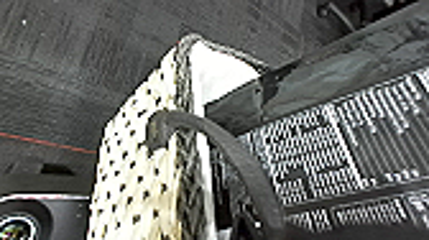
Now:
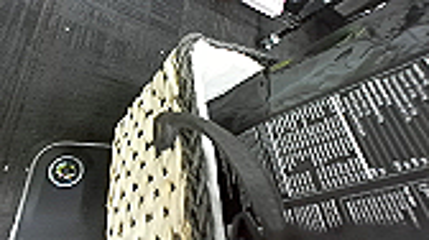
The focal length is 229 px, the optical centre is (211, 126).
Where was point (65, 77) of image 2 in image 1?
[43, 81]
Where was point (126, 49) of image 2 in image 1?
[114, 51]
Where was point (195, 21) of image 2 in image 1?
[192, 21]
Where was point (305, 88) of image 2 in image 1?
moved
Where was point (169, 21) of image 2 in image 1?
[163, 20]
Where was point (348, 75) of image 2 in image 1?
moved
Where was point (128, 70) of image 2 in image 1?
[116, 73]
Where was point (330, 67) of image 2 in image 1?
moved
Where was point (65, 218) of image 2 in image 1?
out of view
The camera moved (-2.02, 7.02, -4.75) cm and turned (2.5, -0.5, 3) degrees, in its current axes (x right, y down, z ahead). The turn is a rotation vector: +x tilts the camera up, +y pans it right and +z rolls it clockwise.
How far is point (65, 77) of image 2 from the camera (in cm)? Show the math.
Match in image 1: (43, 81)
Lens distortion: small
With the camera's turn undone = (43, 81) rotated by (-2.5, 0.5, -3) degrees = (45, 100)
Parallax in y = 100 - 77 = 23 px
Pixels from centre = 100 - 126 = -26 px
Depth = (focal length * move down - pixels from centre * move ahead) / parallax = (229 * 7.02 - (-26) * (-4.75)) / 23 = (1607.58 - 123.5) / 23 = 1484.08 / 23 = 64.5 cm
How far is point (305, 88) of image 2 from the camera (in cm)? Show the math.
Match in image 1: it moved, so can't triangulate
Depth by eye ≈ 20.7 cm
